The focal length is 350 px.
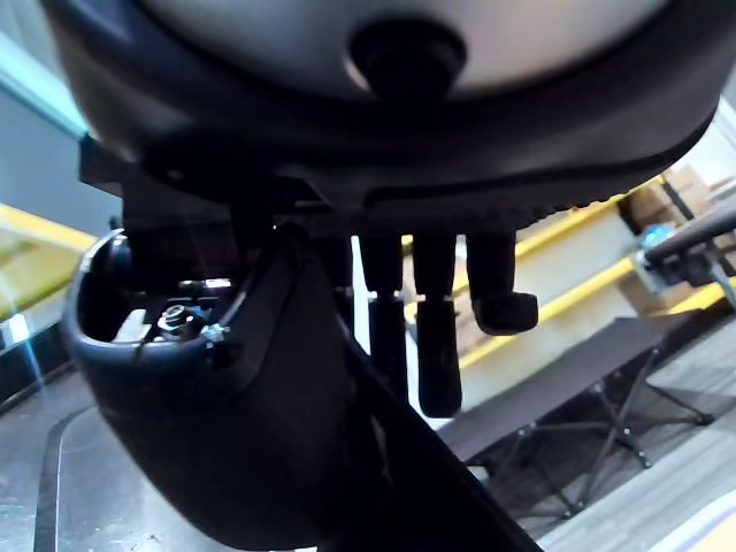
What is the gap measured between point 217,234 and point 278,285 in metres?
0.01

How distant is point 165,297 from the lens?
63 mm

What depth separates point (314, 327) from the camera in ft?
0.24

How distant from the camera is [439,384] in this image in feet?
0.44

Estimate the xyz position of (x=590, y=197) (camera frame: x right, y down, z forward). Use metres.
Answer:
(0.041, -0.016, 0.067)

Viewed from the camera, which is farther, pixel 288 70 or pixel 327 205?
pixel 327 205

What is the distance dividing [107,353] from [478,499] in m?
0.07

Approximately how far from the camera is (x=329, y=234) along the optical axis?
99 millimetres

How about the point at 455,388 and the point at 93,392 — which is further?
the point at 455,388

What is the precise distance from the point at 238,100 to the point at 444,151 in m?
0.03

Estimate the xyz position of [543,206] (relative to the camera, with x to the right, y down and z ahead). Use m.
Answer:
(0.034, -0.015, 0.071)

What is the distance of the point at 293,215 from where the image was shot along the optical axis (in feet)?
0.27

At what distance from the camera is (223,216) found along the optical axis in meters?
0.06

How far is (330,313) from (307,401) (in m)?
0.02

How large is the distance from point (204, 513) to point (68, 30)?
0.262 ft

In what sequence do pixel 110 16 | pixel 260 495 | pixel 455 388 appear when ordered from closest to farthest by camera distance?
pixel 110 16
pixel 260 495
pixel 455 388

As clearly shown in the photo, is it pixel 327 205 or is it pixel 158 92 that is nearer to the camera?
pixel 158 92

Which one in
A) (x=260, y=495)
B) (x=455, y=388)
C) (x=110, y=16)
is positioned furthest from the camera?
(x=455, y=388)

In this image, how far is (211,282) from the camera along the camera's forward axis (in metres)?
0.06

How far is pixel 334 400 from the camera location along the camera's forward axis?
0.249 feet

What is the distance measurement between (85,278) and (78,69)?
0.112 ft

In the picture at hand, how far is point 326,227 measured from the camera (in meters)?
0.09

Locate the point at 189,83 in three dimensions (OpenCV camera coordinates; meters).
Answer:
(-0.025, -0.027, 0.046)
